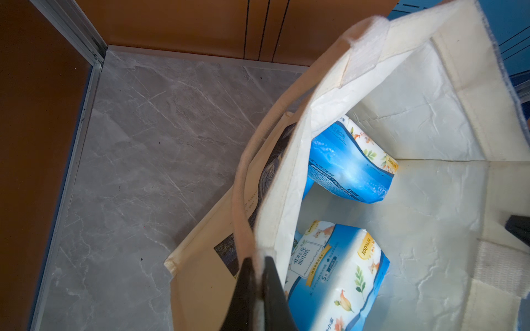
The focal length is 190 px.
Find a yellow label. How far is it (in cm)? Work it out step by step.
Pixel: (365, 250)
Edge pixels: (361, 258), (371, 237)
Size in the image = √((371 − 361)² + (258 − 237)²) = 23 px
Actual size ≈ 2.7 cm
Depth = focal length × actual size ÷ size in the image = 190 × 2.7 ÷ 23 = 22.3 cm
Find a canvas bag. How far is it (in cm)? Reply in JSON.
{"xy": [413, 74], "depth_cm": 17.9}
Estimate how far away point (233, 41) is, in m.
0.42
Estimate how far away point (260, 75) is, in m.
0.45
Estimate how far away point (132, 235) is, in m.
0.33
